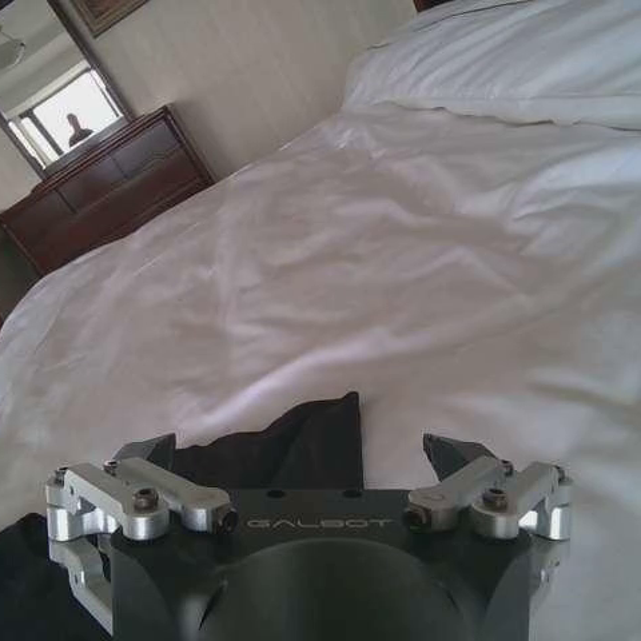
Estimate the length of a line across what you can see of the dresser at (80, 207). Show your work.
True size: about 112.6 cm
Edge pixels: (17, 246), (187, 143)
Apparent size = sqrt((187 - 17)^2 + (246 - 143)^2) = 199 px
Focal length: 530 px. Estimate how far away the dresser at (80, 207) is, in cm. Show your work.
Distance = focal length * true size / apparent size = 530 * 112.6 / 199 = 299.9 cm
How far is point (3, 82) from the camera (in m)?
2.982
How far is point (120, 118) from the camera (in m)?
3.137
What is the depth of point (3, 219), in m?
2.883
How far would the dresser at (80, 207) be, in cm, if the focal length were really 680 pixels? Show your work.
Distance = focal length * true size / apparent size = 680 * 112.6 / 199 = 384.8 cm
